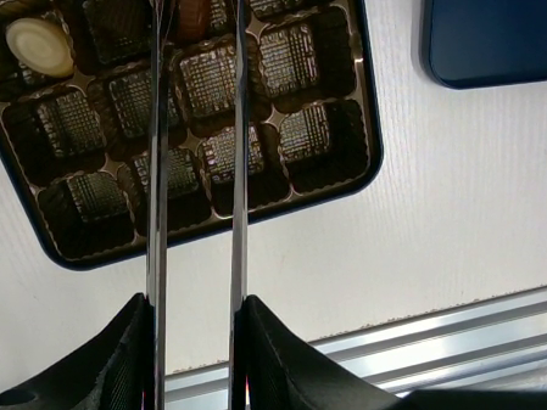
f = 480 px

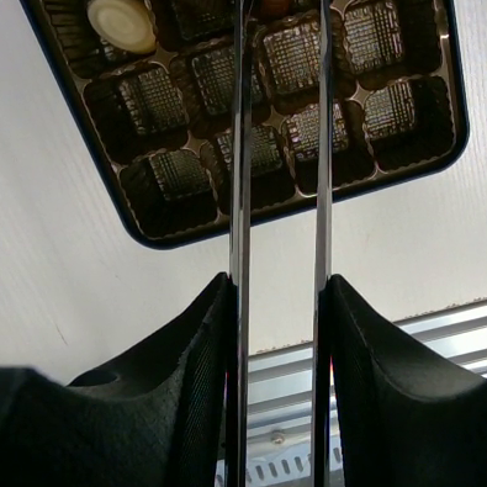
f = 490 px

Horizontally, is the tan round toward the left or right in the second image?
Left.
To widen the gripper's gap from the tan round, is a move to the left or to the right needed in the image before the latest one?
Right.
